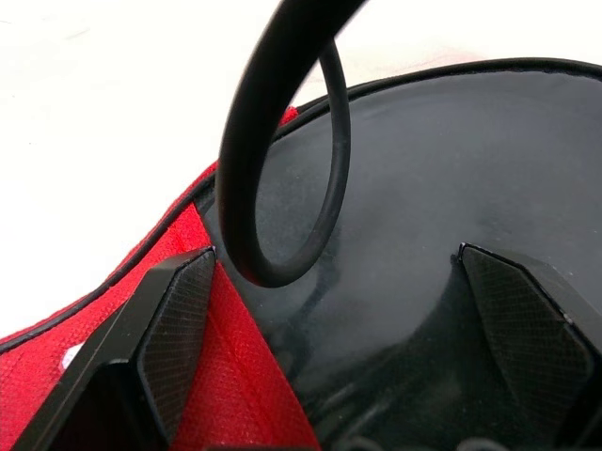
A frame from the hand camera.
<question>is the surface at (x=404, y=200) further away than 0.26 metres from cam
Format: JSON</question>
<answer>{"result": false}</answer>
